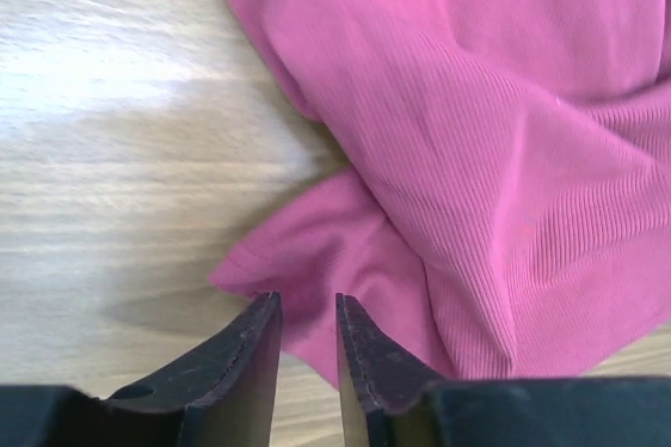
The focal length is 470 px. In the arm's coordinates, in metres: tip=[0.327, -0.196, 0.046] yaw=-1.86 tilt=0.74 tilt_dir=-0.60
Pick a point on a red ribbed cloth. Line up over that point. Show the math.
Red ribbed cloth: at (511, 103)
Where the gripper would land: (295, 289)
Error right in the image ≈ 0.060 m
Error up in the image ≈ 0.061 m
Image right, in the arm's axes = (cos(yaw), sin(yaw)) = (cos(-1.86), sin(-1.86)) = (-0.285, -0.958)
Image up, in the arm's axes = (-sin(yaw), cos(yaw)) = (0.958, -0.285)
Move = error right × image right + error up × image up = 0.060 × (-0.285, -0.958) + 0.061 × (0.958, -0.285) = (0.041, -0.075) m
Target = tip + move = (0.327, -0.196) + (0.041, -0.075) = (0.368, -0.271) m
Distance to move = √(0.041² + (-0.075)²) = 0.085 m
Lined up before moving (within 0.02 m)? 0.085 ≥ 0.02, so no
